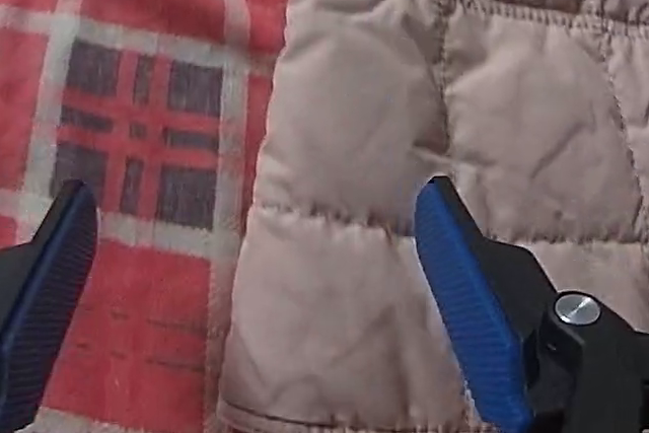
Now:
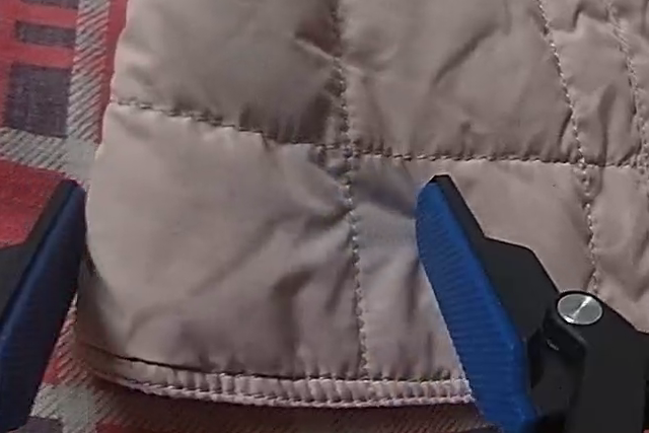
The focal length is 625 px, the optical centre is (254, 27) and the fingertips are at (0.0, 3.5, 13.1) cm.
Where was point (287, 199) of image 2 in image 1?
[406, 284]
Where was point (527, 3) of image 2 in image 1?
[608, 104]
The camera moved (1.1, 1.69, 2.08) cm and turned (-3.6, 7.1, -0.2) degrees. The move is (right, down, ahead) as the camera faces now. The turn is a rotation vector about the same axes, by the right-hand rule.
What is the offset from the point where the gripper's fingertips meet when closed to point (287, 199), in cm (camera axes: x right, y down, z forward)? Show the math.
Match in image 1: (406, 284)
Lens distortion: too large to triangulate
Depth by eye ≈ 10.7 cm
Right of the camera = (x − centre x) × depth / focal length = (287 − 254) × 10.7 / 625 = 0.6 cm
Down from the camera = (y − centre y) × depth / focal length = (199 − 27) × 10.7 / 625 = 2.9 cm
From the fingertips = (right, down, depth) − fingertips = (0.6, 2.9, 10.7) − (0.0, 3.5, 13.1) = (0.6, -0.6, -2.4) cm
Between the fingers? maybe
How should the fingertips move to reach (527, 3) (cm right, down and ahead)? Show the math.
Match in image 1: (608, 104)
Lens distortion: too large to triangulate
Depth by eye ≈ 14.4 cm
Right of the camera ≈ 6.8 cm
Down from the camera ≈ -0.6 cm
From the fingertips = (right, down, depth) − fingertips = (6.8, -0.6, 14.4) − (0.0, 3.5, 13.1) = (6.8, -4.1, 1.3) cm
Between the fingers? no
